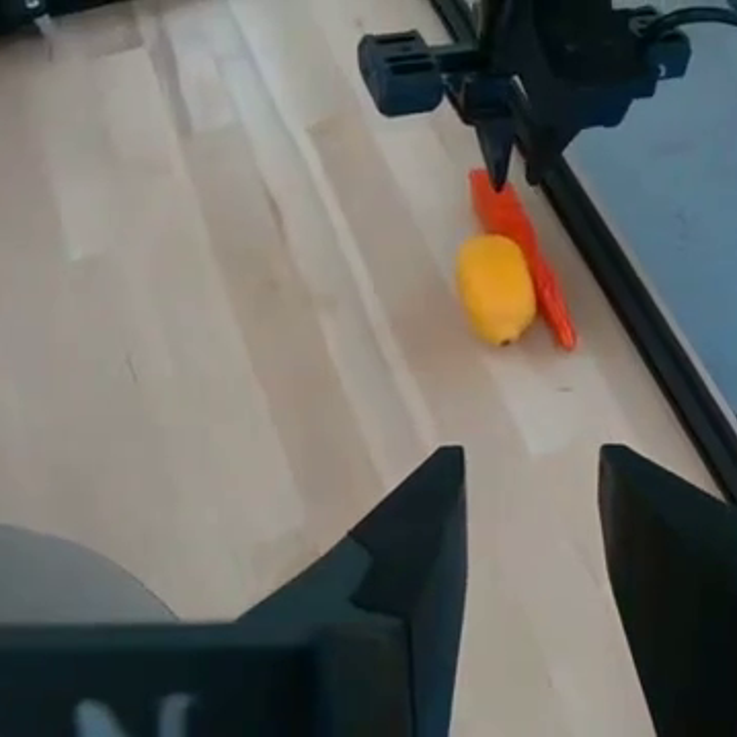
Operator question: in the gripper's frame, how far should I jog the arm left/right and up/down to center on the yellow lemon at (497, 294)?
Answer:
0.7 cm right, then 5.1 cm down
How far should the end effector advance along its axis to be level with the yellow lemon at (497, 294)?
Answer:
approximately 31.7 cm
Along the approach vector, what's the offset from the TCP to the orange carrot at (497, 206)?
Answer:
approximately 37.9 cm
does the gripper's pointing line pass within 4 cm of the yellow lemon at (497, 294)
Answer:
no
